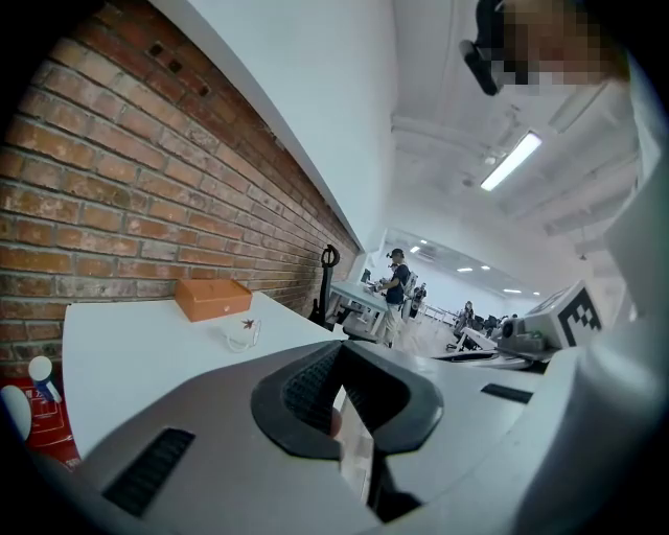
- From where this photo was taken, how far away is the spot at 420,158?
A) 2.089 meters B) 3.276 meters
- A
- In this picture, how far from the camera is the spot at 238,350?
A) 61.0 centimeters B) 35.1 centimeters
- B
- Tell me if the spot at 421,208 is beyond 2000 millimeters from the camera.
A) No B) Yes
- B
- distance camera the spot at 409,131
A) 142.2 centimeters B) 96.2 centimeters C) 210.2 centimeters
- A
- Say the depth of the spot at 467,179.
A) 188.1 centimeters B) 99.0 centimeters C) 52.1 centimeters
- A
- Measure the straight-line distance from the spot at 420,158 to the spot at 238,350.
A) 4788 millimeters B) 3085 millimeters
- B
